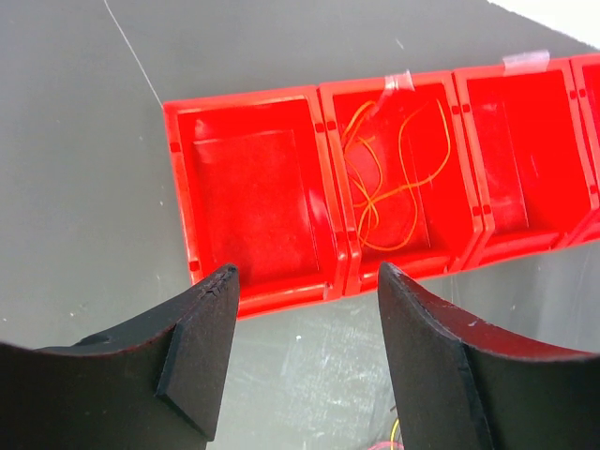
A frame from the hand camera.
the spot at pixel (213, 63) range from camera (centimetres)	35.8
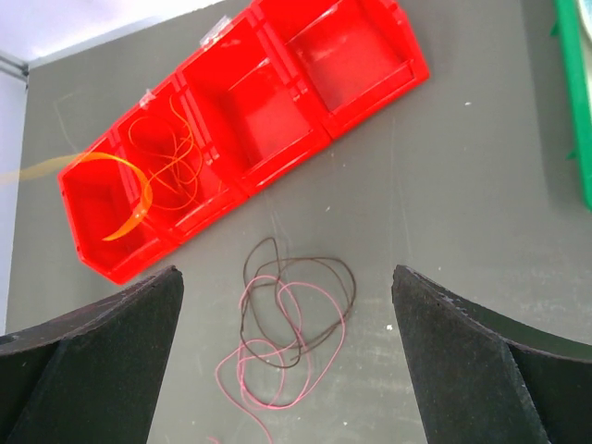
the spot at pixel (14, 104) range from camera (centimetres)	75.1
